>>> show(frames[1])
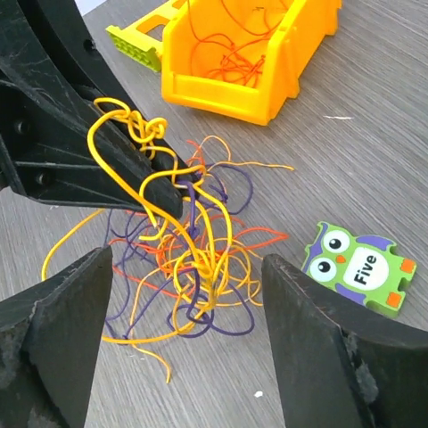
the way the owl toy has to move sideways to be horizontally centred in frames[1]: left.
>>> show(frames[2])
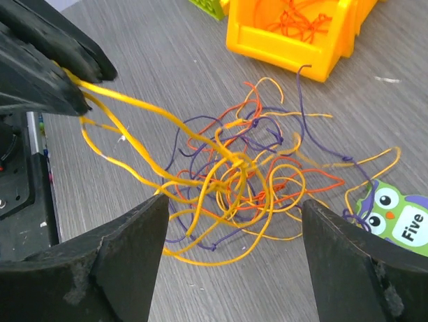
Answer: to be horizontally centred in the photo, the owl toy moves left.
